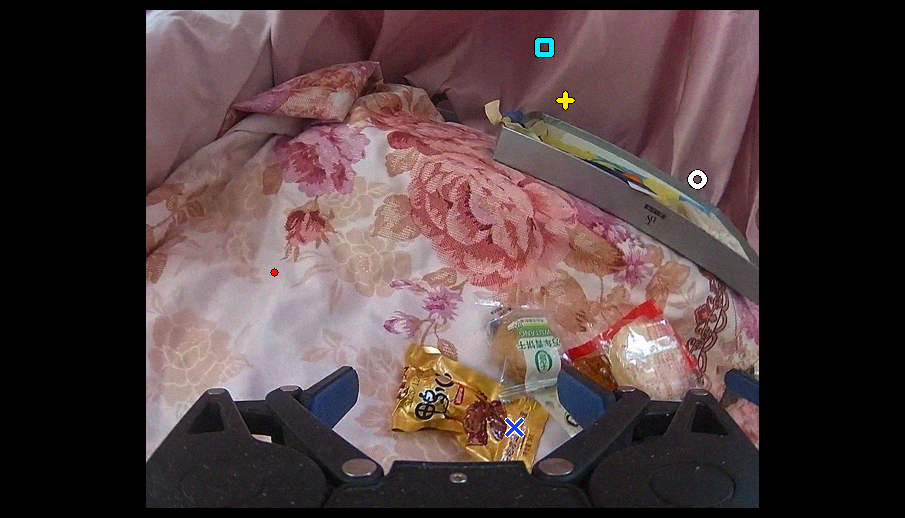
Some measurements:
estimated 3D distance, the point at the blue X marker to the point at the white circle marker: 519 millimetres
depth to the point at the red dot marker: 234 millimetres
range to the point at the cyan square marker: 455 millimetres
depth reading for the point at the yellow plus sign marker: 479 millimetres
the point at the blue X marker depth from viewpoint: 196 millimetres
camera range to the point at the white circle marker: 451 millimetres
